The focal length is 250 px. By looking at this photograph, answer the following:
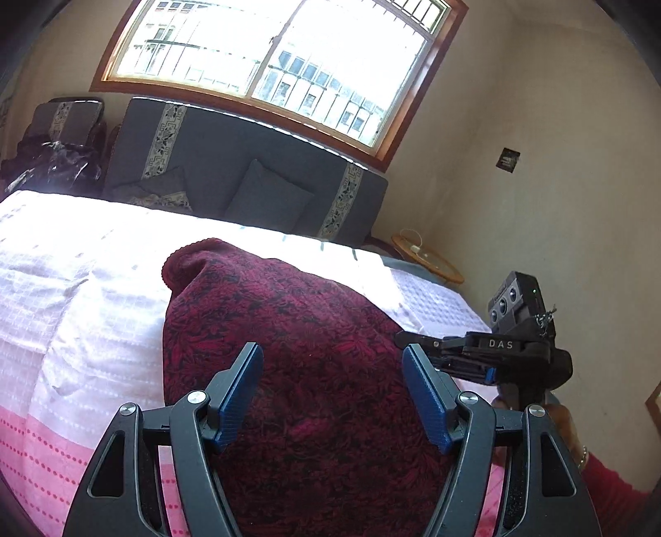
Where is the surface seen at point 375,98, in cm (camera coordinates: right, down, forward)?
(32.4, -130.1, 148.2)

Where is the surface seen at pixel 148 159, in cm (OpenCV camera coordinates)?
(-87.6, -57.3, 89.6)

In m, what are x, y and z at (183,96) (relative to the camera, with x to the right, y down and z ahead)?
(-0.774, -0.955, 0.912)

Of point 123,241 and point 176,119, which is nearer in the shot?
point 123,241

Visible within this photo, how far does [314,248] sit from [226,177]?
0.796 m

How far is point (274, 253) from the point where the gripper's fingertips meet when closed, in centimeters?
40.2

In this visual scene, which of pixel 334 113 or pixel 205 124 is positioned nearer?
pixel 205 124

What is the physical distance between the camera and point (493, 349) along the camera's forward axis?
0.161 m

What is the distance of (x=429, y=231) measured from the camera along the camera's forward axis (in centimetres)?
203.3

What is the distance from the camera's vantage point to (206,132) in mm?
972

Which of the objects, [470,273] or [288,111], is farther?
[470,273]

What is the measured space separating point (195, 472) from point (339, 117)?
6.144 ft

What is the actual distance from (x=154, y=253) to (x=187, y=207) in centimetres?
86.9

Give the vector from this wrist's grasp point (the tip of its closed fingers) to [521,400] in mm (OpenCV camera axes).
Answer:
(171, 75, 29)

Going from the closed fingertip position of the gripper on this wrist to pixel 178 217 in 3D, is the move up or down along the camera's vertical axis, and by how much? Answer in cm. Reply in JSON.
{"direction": "up", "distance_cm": 16.0}

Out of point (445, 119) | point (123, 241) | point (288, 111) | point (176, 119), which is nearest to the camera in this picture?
point (123, 241)

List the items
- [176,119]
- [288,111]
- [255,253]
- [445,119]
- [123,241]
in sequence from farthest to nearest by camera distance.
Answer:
[445,119], [288,111], [176,119], [255,253], [123,241]

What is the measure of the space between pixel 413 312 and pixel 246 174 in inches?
39.72

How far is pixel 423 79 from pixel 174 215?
1801 mm

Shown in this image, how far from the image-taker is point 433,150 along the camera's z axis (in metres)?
1.646

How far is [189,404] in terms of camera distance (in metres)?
0.072

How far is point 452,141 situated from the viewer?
1640 millimetres

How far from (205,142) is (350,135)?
40.70 inches

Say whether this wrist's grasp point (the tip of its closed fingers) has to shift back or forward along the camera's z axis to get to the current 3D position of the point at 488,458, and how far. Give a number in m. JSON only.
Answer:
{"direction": "back", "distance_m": 0.085}

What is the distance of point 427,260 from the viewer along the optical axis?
146.4cm

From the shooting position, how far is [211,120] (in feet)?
3.140

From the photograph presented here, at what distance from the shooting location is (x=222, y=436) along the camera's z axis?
67 mm
